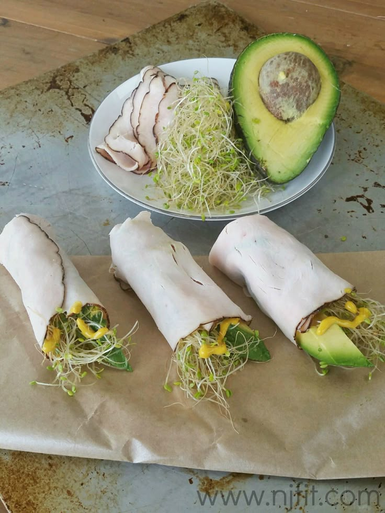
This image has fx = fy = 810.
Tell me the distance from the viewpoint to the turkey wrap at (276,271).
Around 48.5 centimetres.
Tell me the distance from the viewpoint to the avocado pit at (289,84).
Around 53.5 centimetres.
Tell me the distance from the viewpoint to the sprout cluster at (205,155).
Around 56.6 centimetres.
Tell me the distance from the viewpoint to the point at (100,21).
Around 73.2 centimetres.
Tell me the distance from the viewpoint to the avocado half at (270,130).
Around 54.6 centimetres.
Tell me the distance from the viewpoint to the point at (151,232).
Around 50.6 centimetres.
